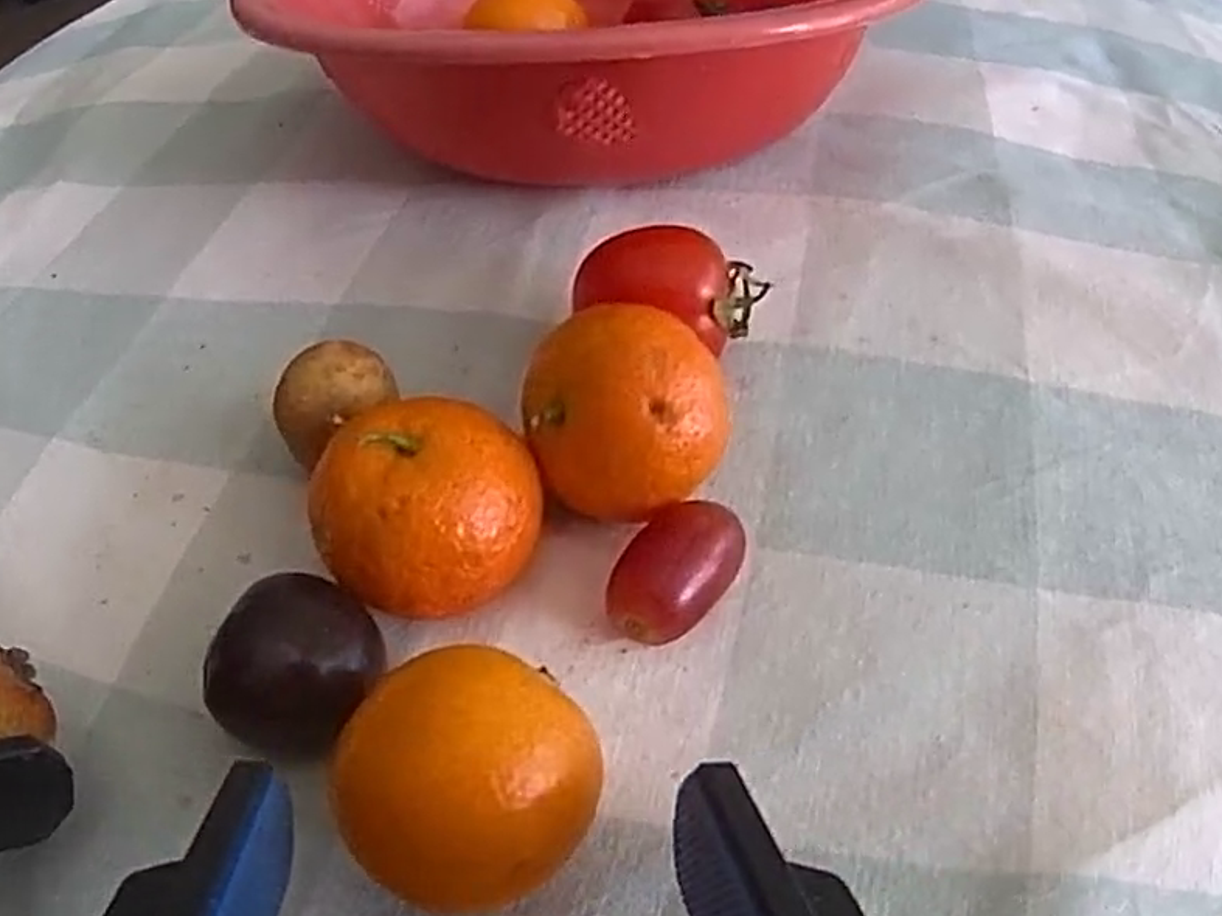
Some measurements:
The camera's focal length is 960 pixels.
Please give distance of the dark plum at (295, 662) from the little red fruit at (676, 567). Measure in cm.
Around 6.1 cm, point to point.
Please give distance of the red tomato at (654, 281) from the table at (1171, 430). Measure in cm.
Around 11.5 cm, point to point.
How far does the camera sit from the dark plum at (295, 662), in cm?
Somewhere near 14.4 cm.
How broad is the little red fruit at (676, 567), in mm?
Around 17 mm across.
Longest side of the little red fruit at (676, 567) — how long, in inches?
1.1 in, roughly.
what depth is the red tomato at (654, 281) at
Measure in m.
0.173 m or so.
